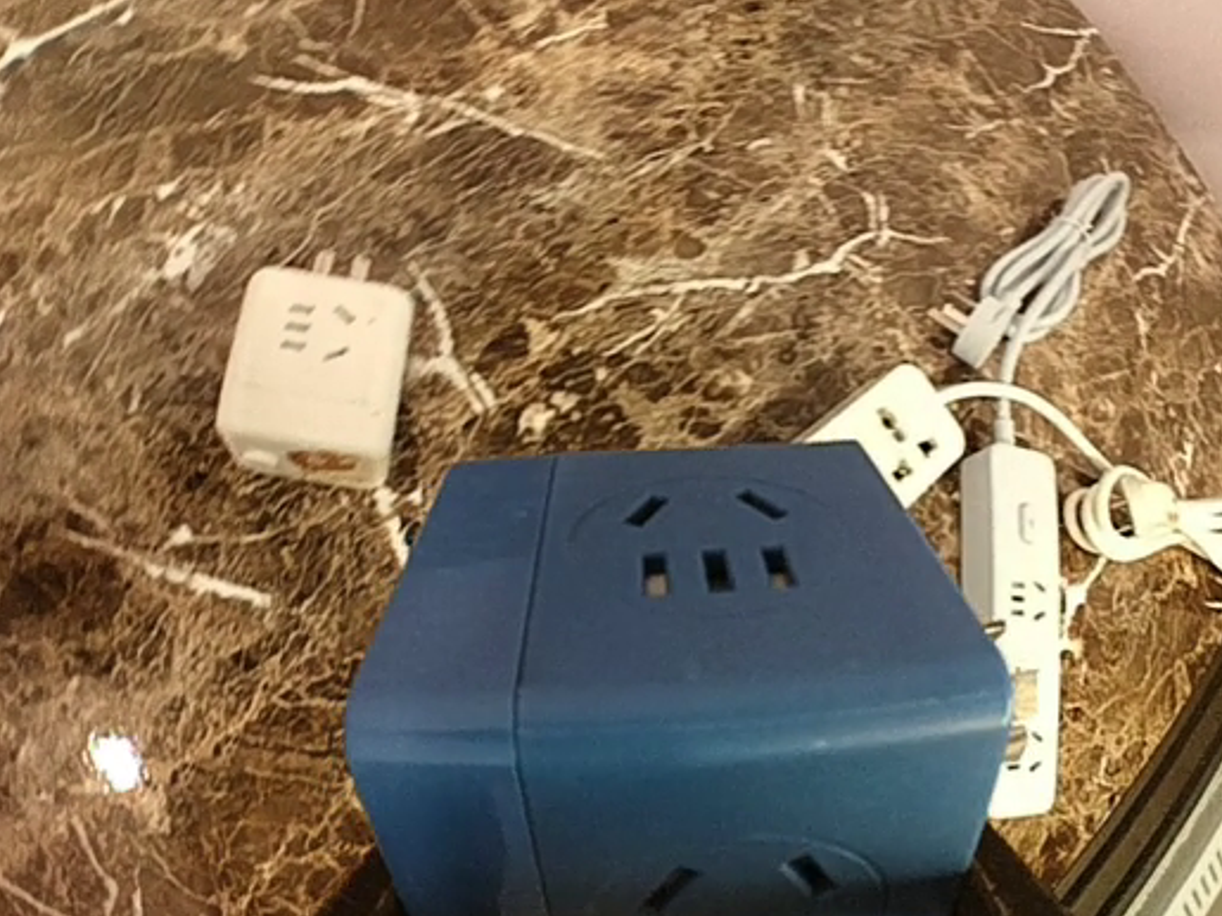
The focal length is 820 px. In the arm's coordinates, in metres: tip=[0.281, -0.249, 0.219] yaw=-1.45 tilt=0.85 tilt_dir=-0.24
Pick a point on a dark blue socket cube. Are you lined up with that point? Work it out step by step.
Dark blue socket cube: pixel (679, 727)
Spot straight below the gripper: (697, 847)
Error right in the image: about -0.015 m
Error up in the image: about 0.017 m
Image right, in the arm's axes = (cos(yaw), sin(yaw)) = (cos(-1.45), sin(-1.45)) = (0.121, -0.993)
Image up, in the arm's axes = (-sin(yaw), cos(yaw)) = (0.993, 0.121)
Move = error right * image right + error up * image up = -0.015 * (0.121, -0.993) + 0.017 * (0.993, 0.121) = (0.015, 0.017) m
New position = tip + move = (0.281, -0.249) + (0.015, 0.017) = (0.296, -0.232) m
Distance to move = sqrt(0.015^2 + 0.017^2) = 0.023 m
Lined up (within 0.02 m)? 0.023 >= 0.02, so no
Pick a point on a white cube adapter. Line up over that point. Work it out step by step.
White cube adapter: pixel (309, 399)
Spot straight below the gripper: (697, 847)
Error right in the image: about -0.068 m
Error up in the image: about 0.107 m
Image right, in the arm's axes = (cos(yaw), sin(yaw)) = (cos(-1.45), sin(-1.45)) = (0.121, -0.993)
Image up, in the arm's axes = (-sin(yaw), cos(yaw)) = (0.993, 0.121)
Move = error right * image right + error up * image up = -0.068 * (0.121, -0.993) + 0.107 * (0.993, 0.121) = (0.098, 0.080) m
New position = tip + move = (0.281, -0.249) + (0.098, 0.080) = (0.379, -0.169) m
Distance to move = sqrt(0.098^2 + 0.080^2) = 0.127 m
Already lined up (within 0.02 m)? 0.127 >= 0.02, so no
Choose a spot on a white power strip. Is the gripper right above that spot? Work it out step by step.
White power strip: pixel (895, 418)
Spot straight below the gripper: (697, 847)
Error right in the image: about 0.161 m
Error up in the image: about 0.136 m
Image right, in the arm's axes = (cos(yaw), sin(yaw)) = (cos(-1.45), sin(-1.45)) = (0.121, -0.993)
Image up, in the arm's axes = (-sin(yaw), cos(yaw)) = (0.993, 0.121)
Move = error right * image right + error up * image up = 0.161 * (0.121, -0.993) + 0.136 * (0.993, 0.121) = (0.155, -0.143) m
New position = tip + move = (0.281, -0.249) + (0.155, -0.143) = (0.436, -0.392) m
Distance to move = sqrt(0.155^2 + (-0.143)^2) = 0.211 m
Lined up (within 0.02 m)? 0.211 >= 0.02, so no
